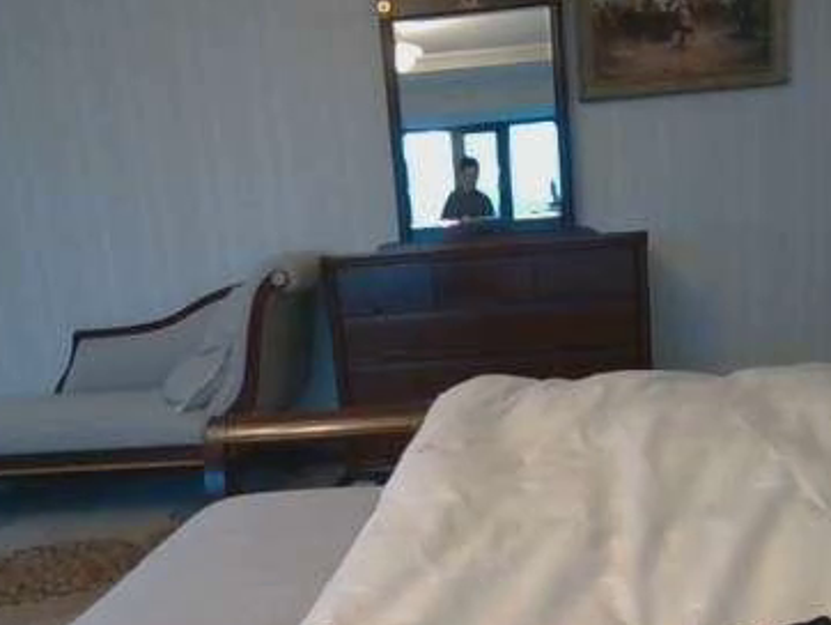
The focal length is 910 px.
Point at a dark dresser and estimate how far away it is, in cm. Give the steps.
Position in the image: (529, 306)
Opposite edges: (334, 335), (649, 297)
Size in pixels = √((649 - 334)² + (335 - 297)²) = 317 px
Physical size ≈ 113.3 cm
Depth = focal length × physical size / size in pixels = 910 × 113.3 / 317 = 325.2 cm
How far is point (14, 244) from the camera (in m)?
3.75
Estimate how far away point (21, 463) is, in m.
3.22
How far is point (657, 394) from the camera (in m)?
1.51
